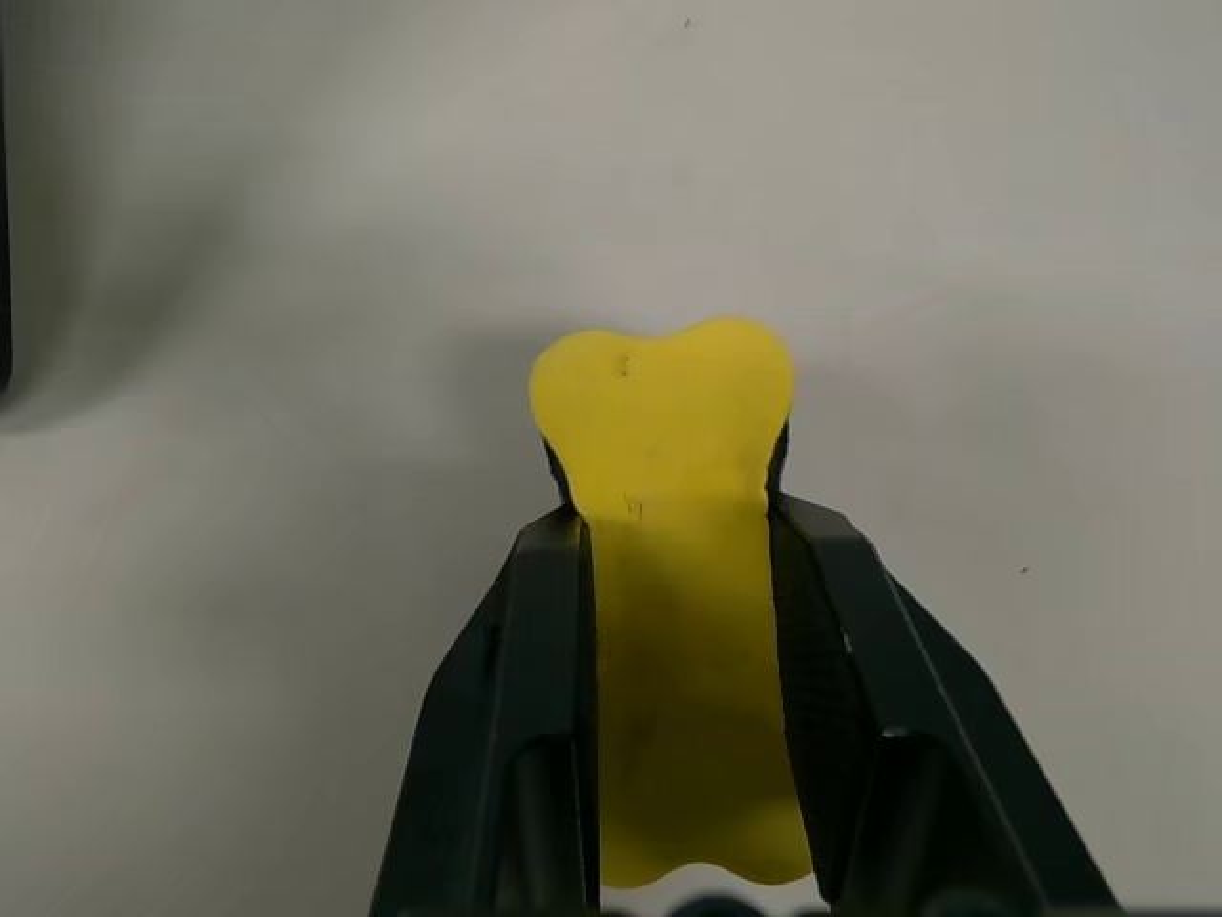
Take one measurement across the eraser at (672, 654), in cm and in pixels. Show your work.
True size ≈ 6.4 cm
Edges: (660, 337), (681, 866)
Apparent size = √((681 - 660)² + (866 - 337)²) = 529 px
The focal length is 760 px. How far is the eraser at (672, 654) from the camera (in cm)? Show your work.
Distance from the camera = focal length · true size / apparent size = 760 · 6.4 / 529 = 9.2 cm
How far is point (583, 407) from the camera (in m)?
0.097
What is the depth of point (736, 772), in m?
0.086
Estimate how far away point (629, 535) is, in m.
0.092
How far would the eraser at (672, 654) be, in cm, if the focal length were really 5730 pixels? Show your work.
Distance from the camera = focal length · true size / apparent size = 5730 · 6.4 / 529 = 69.3 cm
